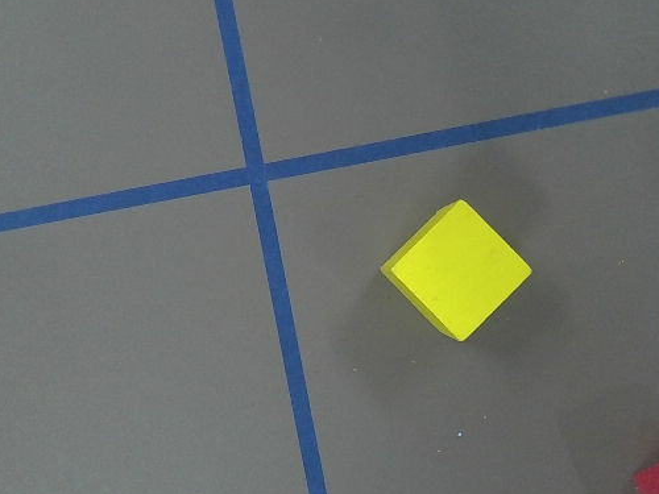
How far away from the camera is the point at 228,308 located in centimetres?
33.9

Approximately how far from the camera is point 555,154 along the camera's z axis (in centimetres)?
34.8

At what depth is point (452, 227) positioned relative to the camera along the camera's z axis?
29.5 cm

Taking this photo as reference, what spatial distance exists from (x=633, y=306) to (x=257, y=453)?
0.743 ft

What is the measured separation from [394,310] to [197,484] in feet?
0.484

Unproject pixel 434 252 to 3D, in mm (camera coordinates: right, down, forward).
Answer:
(50, 3, 294)

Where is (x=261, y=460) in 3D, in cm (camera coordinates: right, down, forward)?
(-3.8, 12.0, 33.8)

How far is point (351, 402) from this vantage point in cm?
34.1

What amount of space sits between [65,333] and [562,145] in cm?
29.6

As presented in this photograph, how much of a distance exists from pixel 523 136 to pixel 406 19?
92 mm

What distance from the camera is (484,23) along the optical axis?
13.70 inches

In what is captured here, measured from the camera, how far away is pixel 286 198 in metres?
0.342

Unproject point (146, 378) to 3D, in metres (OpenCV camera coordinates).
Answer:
(-0.102, 0.074, 0.336)

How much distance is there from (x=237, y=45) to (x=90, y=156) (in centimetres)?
10.2

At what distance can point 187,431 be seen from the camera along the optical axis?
1.103ft

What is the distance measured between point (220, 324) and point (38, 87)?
166mm

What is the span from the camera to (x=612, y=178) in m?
0.349

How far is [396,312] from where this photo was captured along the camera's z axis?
343 millimetres
